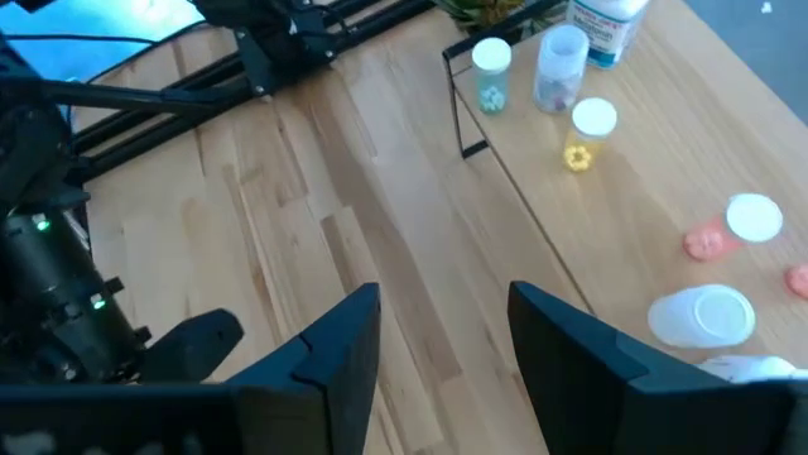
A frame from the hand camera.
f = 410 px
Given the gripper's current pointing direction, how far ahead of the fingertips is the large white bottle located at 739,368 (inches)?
3 inches.

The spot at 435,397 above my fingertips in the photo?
No.

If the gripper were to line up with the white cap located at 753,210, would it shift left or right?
Right.

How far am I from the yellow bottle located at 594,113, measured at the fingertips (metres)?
0.20 metres.

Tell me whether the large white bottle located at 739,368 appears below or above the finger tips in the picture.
Below.

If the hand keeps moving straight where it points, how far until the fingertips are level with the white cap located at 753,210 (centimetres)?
12 centimetres.

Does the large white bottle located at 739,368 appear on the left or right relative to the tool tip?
Right.

